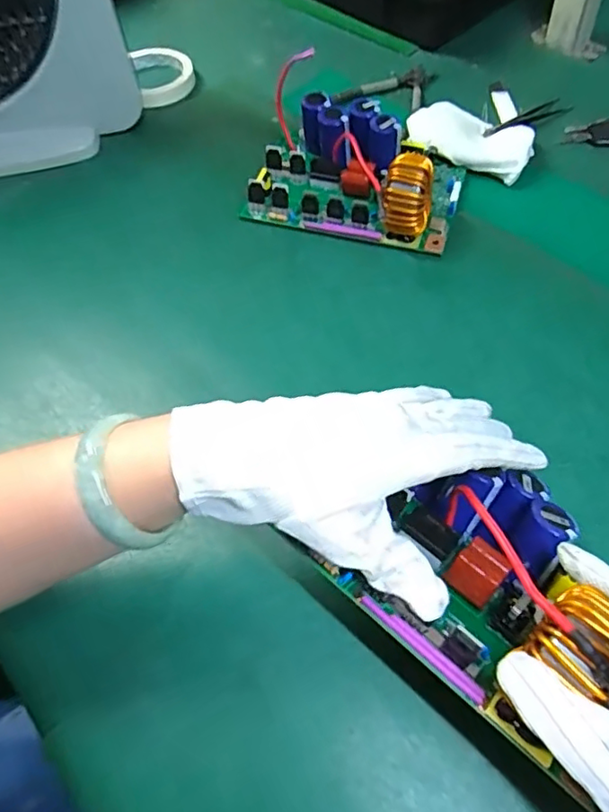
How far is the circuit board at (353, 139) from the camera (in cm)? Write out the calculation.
Endpoints: (265, 146), (463, 184)
Real span ≈ 19.1 cm
Span in pixels = sqrt((463 - 265)^2 + (184 - 146)^2) = 202 px
Focal length ≈ 590 px
Depth = focal length * real span / span in pixels = 590 * 19.1 / 202 = 55.8 cm
